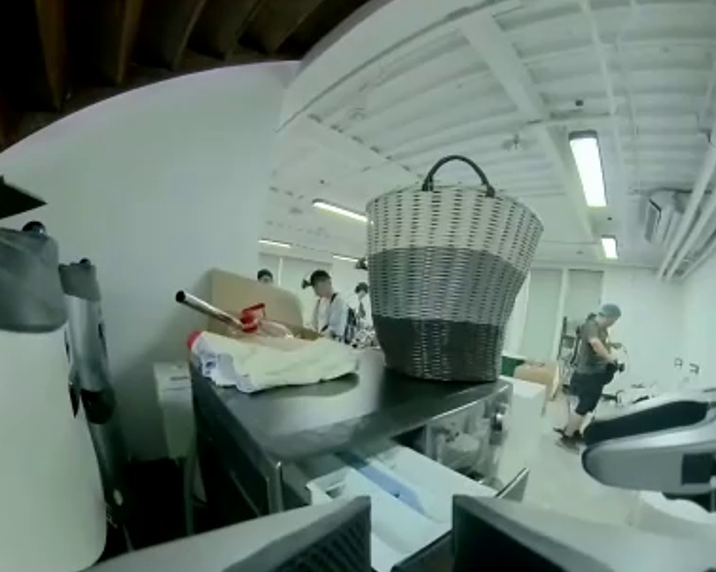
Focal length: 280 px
Find the depth of the drawer seen at (400, 487). (in m) Tell me briefly.
0.27 meters from the camera.
Find the depth of pixel (269, 495). (in m) Tell me briefly.
0.24 meters from the camera.
Find the depth of pixel (434, 457). (in m) Tell me briefly.
0.35 meters from the camera.
Find the depth of pixel (334, 173). (in m) Tell me briefly.
3.66 meters from the camera.
Find the depth of pixel (504, 226). (in m) Tell me briefly.
0.56 meters from the camera.
Find the depth of pixel (590, 281). (in m) Tell me briefly.
3.64 meters from the camera.
